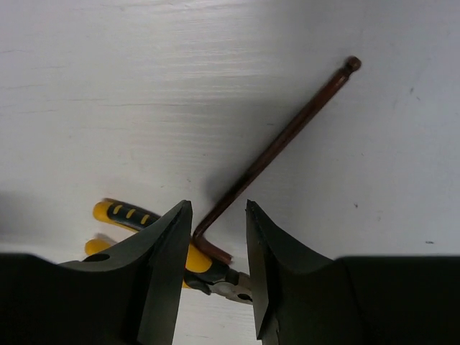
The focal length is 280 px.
(1) How far am I from the pliers, measured at the fingertips? I need it in inches.
Solution: Approx. 2.7 inches
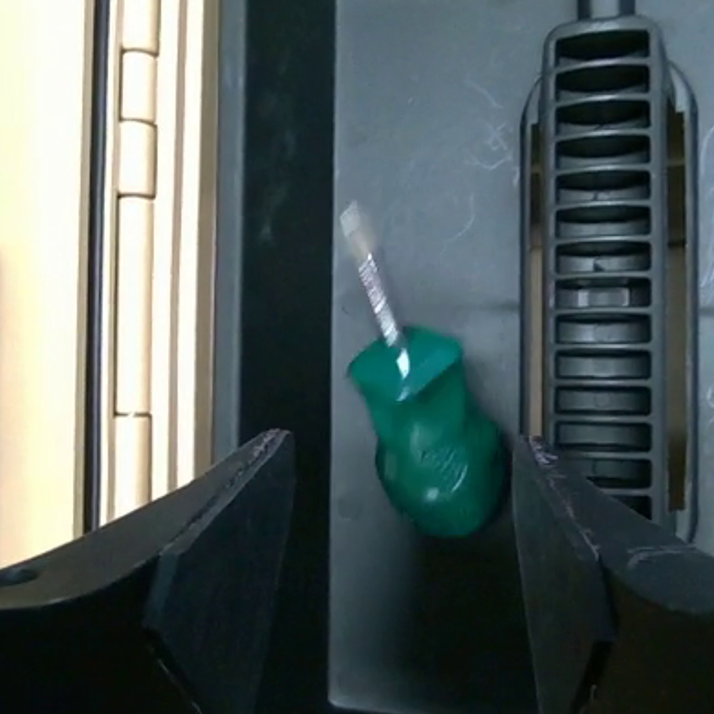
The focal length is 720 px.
(2) How far am I from the green screwdriver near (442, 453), measured at the fingertips? I need it in inches.
Solution: Approx. 1.9 inches
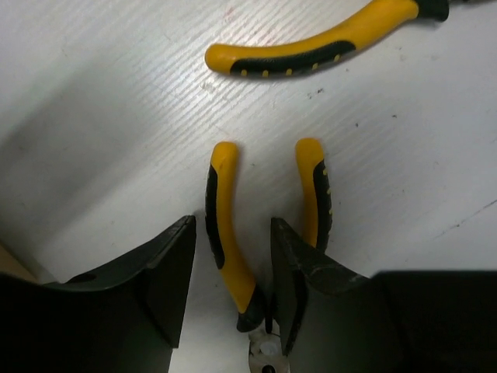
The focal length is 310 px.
(3) How far am I from the pliers near (266, 359), measured at the fingertips? I need it in inches.
Solution: Approx. 3.0 inches
